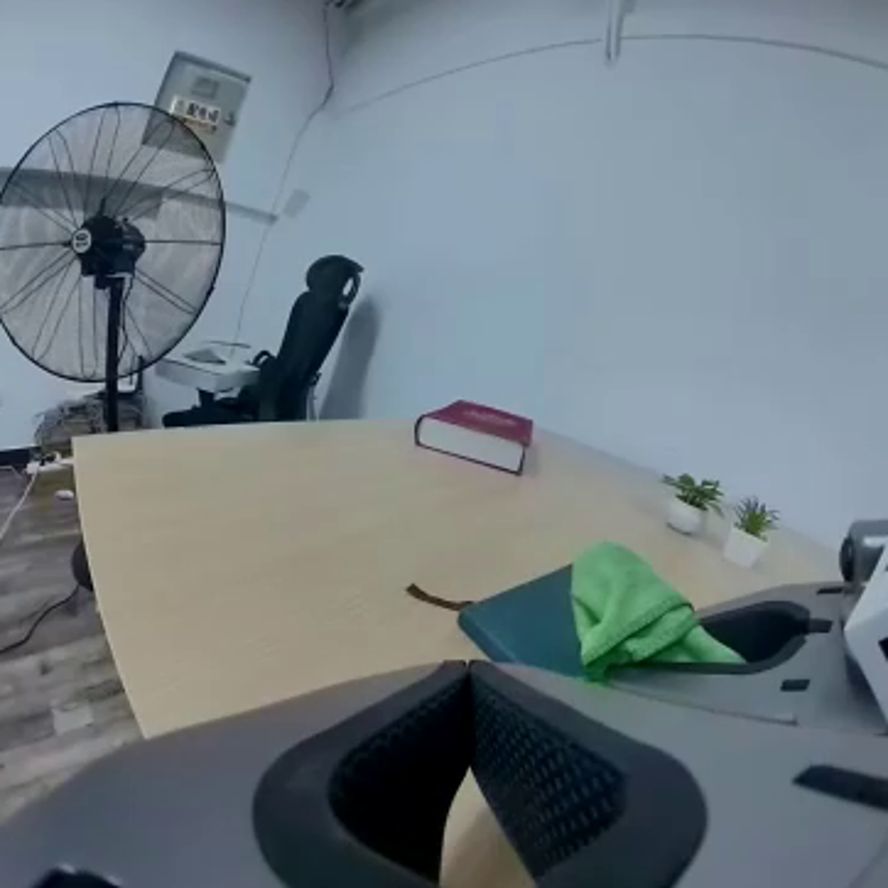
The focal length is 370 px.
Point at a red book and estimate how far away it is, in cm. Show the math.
Pixel: (469, 432)
Opposite edges: (423, 417), (529, 448)
Apparent size = sqrt((529 - 423)**2 + (448 - 417)**2) = 110 px
True size ~ 16.6 cm
Distance = focal length * true size / apparent size = 370 * 16.6 / 110 = 55.8 cm
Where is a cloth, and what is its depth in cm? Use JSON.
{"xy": [634, 619], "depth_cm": 15.8}
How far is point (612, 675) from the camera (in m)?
0.158
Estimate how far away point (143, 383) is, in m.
1.665
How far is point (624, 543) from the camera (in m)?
0.412
